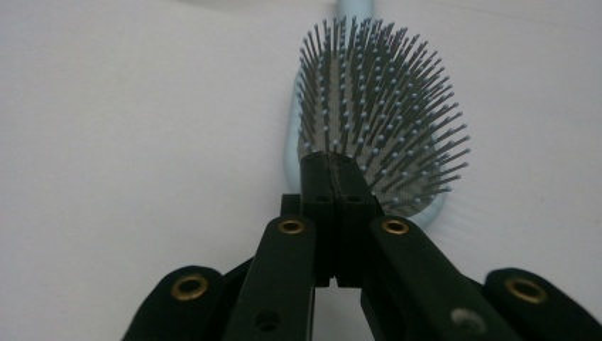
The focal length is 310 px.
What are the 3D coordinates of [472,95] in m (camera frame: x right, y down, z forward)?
(0.103, -0.045, 0.185)

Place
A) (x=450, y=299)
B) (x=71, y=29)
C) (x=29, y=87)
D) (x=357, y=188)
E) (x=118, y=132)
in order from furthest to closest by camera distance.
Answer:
(x=71, y=29), (x=29, y=87), (x=118, y=132), (x=357, y=188), (x=450, y=299)

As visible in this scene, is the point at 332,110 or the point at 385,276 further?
the point at 332,110

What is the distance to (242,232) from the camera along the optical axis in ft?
0.435

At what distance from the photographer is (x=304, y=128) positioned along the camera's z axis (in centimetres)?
13.3

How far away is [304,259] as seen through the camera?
0.201ft

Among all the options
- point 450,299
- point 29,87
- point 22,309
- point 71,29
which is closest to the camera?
point 450,299

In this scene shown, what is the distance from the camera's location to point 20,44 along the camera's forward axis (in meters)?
0.226

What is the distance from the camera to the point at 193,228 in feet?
0.441

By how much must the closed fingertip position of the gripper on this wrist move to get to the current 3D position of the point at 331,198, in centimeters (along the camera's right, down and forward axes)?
(-0.1, 0.1, -3.2)

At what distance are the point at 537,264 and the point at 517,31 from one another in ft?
0.621

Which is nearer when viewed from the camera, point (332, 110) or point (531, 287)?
point (531, 287)

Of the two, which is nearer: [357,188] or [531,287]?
[531,287]

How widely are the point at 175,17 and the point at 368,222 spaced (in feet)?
0.819

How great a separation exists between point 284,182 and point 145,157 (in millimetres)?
75

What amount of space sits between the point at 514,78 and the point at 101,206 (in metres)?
0.245

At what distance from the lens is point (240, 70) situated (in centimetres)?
20.4

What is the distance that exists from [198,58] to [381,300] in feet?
0.656

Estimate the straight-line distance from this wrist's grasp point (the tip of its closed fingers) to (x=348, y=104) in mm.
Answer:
38

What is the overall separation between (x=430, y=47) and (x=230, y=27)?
15.0cm

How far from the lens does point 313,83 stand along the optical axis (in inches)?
5.68

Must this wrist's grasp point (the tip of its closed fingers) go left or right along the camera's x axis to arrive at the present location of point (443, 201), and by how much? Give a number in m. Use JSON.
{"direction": "right", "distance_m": 0.055}

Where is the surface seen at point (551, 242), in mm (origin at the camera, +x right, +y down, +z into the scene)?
(104, 30, 127)

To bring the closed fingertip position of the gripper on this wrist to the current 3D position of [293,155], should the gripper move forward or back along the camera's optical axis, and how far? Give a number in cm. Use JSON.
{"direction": "forward", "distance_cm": 3.0}

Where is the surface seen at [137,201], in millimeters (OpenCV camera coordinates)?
(-76, 14, 143)

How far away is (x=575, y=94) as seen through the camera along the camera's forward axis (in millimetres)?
183

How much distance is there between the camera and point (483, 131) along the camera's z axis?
0.167 m
